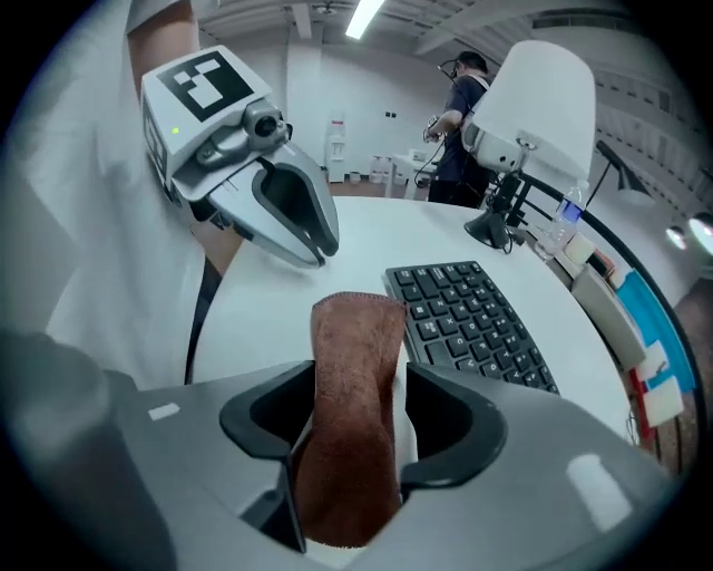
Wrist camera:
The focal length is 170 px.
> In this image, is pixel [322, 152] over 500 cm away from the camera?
No
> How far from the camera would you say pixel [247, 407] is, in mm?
Roughly 50 mm.
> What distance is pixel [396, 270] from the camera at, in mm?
The depth is 179 mm.
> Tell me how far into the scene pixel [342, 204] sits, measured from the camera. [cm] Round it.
Somewhere near 33 cm.
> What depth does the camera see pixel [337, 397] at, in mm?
It's roughly 91 mm from the lens.
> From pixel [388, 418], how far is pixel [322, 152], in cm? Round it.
That's roughly 372 cm.
